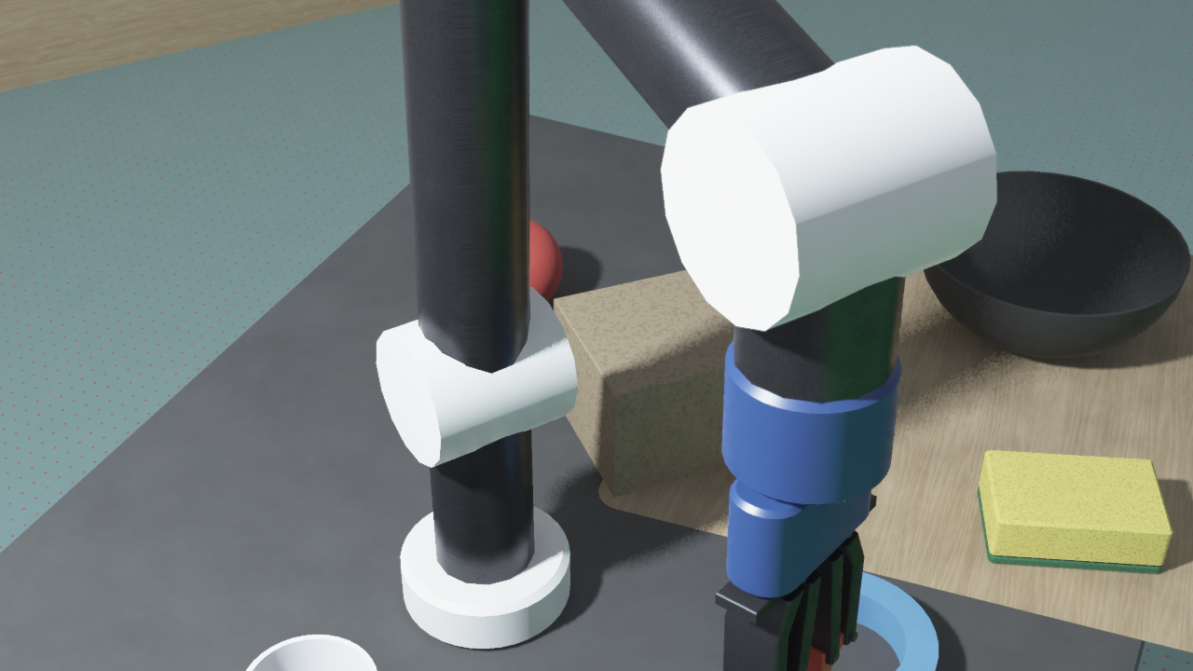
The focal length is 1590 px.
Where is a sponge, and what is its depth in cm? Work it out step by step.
Location: (1073, 512)
Endpoints: (979, 505), (1168, 517)
Span in pixels = sqrt((1168 - 979)^2 + (517 - 505)^2) = 189 px
Real span: about 11.3 cm
Depth = focal length * real span / span in pixels = 1590 * 11.3 / 189 = 95.1 cm
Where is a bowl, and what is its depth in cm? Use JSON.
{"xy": [1063, 267], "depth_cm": 123.5}
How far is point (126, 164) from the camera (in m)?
3.063
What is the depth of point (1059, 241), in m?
1.241
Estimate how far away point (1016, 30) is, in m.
3.555
